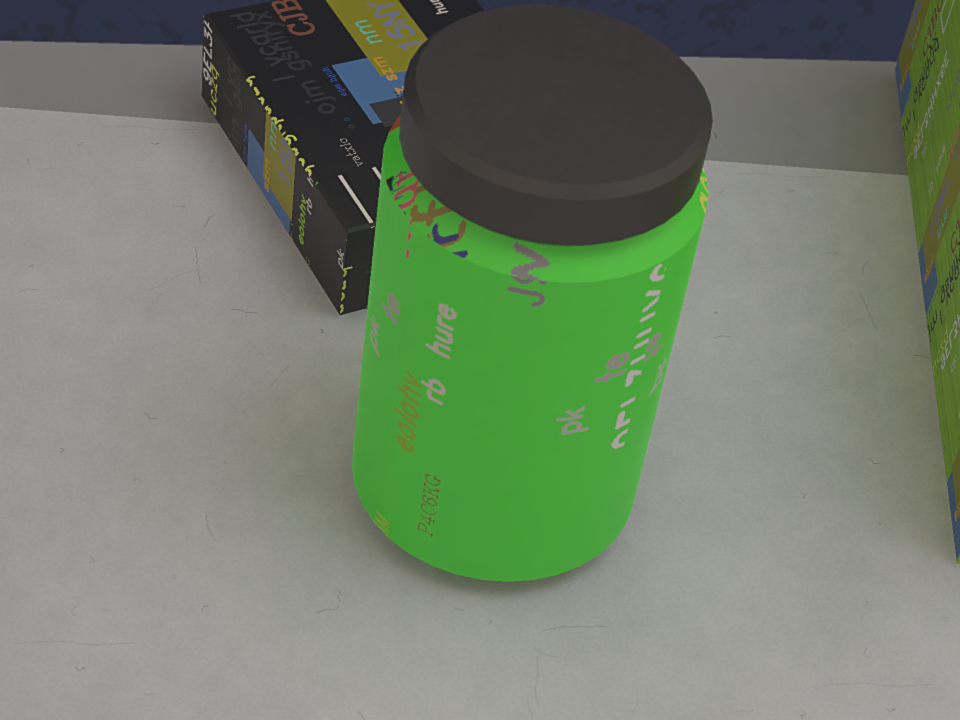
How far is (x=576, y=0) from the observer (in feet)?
2.92

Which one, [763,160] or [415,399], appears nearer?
[415,399]

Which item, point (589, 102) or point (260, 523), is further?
point (260, 523)

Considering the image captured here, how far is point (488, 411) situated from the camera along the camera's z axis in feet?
1.36

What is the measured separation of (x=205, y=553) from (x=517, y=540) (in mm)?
69

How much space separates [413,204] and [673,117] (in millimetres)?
52

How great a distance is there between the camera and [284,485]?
1.546 feet

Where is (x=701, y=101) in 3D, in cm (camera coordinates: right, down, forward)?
(4.2, -5.0, 40.0)

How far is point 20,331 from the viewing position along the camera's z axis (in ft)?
1.63

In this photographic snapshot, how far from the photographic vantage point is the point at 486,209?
1.259 feet

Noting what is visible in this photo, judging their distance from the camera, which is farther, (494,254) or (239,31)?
(239,31)

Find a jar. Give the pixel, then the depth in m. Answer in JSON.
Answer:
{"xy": [526, 287], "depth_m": 0.390}

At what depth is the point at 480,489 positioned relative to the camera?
0.43m

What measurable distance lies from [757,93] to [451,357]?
0.22m

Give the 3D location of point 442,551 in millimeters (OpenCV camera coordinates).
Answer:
(-8, 41, 447)

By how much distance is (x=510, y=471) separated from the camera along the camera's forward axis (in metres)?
0.43

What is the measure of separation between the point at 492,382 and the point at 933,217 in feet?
0.59

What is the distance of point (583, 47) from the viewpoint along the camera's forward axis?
40.8 cm
